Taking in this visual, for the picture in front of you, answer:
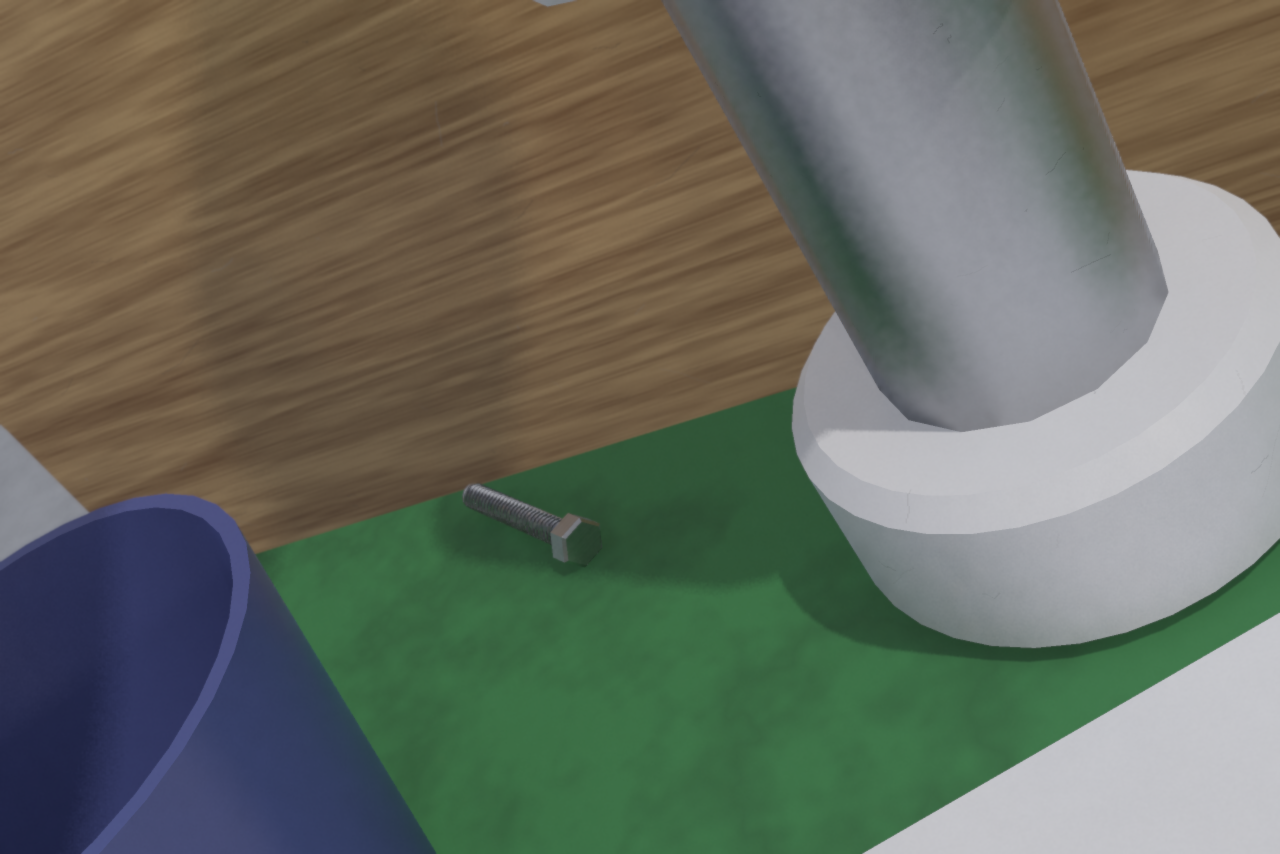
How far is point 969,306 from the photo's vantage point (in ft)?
0.745

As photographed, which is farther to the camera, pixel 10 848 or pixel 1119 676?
pixel 10 848

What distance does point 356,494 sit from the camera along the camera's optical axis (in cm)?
60.2

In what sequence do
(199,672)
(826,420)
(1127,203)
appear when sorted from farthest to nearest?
(199,672) > (826,420) > (1127,203)

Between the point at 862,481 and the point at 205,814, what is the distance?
0.350 ft

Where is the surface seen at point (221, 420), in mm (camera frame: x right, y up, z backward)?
(-151, 2, -585)

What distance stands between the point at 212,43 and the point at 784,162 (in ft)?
0.998

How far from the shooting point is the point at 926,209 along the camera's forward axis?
0.712ft

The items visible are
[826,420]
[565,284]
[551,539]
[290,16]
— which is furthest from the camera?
[565,284]

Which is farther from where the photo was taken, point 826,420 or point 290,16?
point 290,16

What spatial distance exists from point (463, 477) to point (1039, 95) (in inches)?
15.64

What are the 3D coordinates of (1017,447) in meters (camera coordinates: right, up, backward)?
(0.055, -0.003, -0.237)

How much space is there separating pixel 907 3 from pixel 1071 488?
0.239 ft

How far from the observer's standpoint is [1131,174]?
27.0 centimetres

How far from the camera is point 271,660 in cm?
23.3

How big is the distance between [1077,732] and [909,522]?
0.129 feet

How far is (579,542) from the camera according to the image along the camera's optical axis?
1.059 feet

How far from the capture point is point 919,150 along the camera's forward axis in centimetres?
21.2

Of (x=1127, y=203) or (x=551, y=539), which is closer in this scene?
(x=1127, y=203)

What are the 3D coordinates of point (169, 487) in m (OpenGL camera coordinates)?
(-0.178, -0.023, -0.613)

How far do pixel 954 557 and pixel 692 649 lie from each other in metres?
0.067

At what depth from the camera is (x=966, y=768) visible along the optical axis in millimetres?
245

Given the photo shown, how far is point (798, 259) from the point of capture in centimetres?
50.3
